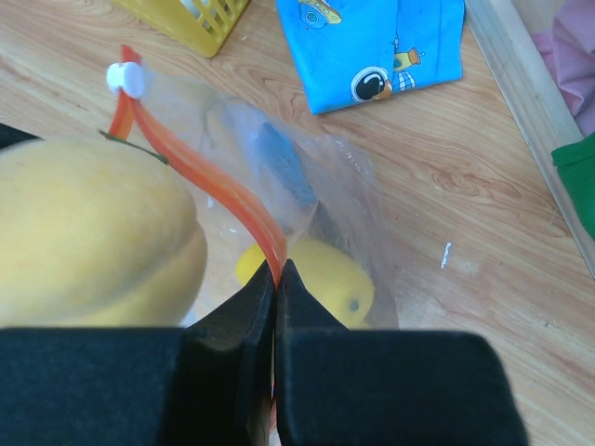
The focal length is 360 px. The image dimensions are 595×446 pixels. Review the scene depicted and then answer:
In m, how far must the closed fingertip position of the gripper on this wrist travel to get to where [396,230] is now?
0.241

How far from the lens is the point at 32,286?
0.281 feet

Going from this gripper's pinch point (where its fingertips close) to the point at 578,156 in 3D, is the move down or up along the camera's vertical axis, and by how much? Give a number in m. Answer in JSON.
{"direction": "up", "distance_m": 0.060}

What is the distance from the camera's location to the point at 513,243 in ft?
1.121

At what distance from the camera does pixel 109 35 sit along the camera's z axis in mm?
446

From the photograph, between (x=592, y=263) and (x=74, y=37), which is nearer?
(x=592, y=263)

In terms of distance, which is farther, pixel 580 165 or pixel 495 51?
pixel 495 51

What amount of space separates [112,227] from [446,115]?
0.350 meters

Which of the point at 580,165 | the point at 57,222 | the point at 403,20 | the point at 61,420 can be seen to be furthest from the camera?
the point at 403,20

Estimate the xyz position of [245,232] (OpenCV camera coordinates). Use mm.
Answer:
(-53, 13, 395)

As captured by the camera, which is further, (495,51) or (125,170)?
(495,51)

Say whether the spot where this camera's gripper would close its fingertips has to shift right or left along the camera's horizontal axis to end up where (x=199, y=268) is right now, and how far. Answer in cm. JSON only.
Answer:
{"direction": "left", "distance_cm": 2.5}

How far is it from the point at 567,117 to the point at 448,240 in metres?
0.140

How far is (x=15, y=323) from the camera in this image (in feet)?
0.282

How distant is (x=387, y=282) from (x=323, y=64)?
0.741 feet

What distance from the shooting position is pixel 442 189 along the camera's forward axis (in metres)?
0.358

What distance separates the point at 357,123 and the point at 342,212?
105 millimetres

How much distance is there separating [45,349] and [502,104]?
411mm

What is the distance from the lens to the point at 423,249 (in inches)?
14.07

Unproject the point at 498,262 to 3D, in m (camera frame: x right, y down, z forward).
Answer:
(0.195, 0.040, 0.343)

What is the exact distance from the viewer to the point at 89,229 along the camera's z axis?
0.305 feet

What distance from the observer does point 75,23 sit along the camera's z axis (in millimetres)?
457

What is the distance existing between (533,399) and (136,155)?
392mm

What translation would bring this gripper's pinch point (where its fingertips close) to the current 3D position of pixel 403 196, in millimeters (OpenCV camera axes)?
(117, -44, 215)

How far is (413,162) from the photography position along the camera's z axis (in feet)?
1.197

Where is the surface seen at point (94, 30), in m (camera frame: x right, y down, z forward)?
(-0.253, -0.240, 0.451)

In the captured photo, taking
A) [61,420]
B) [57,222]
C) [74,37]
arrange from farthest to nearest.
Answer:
1. [74,37]
2. [57,222]
3. [61,420]
